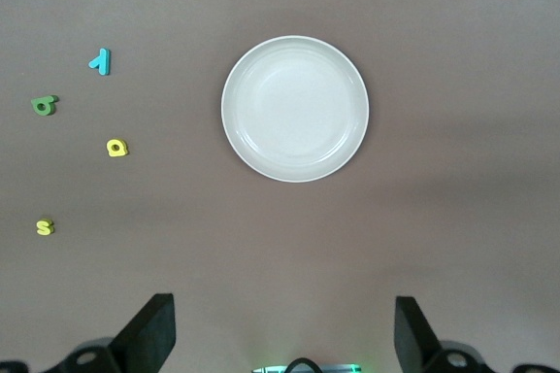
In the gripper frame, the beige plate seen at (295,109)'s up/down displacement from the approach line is 4 inches up.
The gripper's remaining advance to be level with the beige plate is 15 inches.
